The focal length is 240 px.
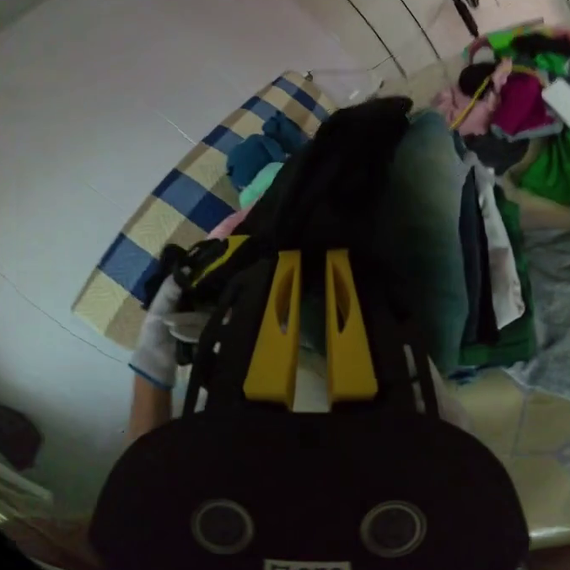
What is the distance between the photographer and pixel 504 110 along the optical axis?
0.853ft

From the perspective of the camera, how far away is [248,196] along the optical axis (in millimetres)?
746

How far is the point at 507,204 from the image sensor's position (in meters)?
0.209

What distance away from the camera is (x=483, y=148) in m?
0.329

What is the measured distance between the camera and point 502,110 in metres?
0.264

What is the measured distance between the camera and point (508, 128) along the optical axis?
0.270 metres

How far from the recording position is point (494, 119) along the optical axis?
0.293m
